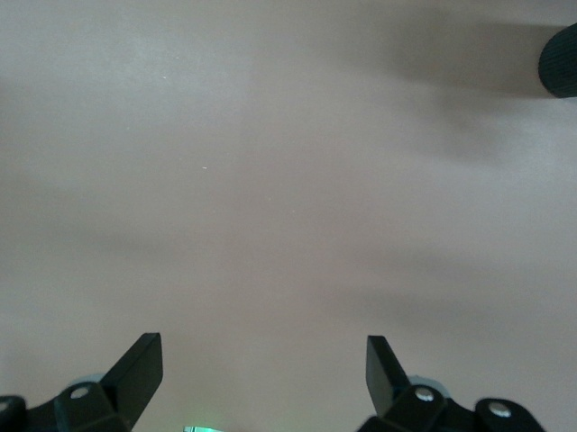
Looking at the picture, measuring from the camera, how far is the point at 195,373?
0.61 m

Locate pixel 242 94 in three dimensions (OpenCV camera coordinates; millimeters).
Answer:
(-71, -183, 516)

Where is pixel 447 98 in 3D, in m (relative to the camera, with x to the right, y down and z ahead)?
(0.230, -0.174, 0.507)

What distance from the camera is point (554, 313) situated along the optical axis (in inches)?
22.29

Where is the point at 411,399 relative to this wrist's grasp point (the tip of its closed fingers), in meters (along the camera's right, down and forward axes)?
(0.047, -0.006, -0.061)

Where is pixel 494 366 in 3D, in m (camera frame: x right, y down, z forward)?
(0.347, 0.255, 0.589)

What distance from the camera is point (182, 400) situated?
0.63 m

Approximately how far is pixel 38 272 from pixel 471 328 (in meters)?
0.74

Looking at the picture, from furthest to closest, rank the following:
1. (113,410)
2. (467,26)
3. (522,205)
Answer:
(522,205) → (467,26) → (113,410)

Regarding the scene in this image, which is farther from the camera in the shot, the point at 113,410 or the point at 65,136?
the point at 65,136

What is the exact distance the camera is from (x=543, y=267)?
0.55 metres

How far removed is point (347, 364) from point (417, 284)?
0.18 metres

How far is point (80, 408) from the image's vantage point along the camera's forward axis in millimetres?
102

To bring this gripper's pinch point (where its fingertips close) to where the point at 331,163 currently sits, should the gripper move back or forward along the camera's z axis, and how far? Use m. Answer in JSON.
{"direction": "forward", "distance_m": 0.368}

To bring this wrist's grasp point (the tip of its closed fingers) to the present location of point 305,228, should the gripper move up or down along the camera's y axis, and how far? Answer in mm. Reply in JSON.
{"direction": "up", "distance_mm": 43}

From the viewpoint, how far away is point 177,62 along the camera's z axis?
1.676 ft

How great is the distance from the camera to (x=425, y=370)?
23.42 inches

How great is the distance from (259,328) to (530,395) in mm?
483

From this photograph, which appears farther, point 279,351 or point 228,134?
point 279,351

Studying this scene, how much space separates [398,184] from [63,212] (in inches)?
21.14

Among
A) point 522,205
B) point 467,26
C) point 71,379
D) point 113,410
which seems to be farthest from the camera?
point 71,379

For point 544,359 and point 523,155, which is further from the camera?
point 544,359

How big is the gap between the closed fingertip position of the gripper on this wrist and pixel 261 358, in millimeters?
478

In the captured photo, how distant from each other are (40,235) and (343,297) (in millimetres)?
512

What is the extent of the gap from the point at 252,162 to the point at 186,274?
21.7cm

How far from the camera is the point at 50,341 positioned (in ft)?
2.01

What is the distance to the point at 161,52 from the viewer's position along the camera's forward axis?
50.9 centimetres
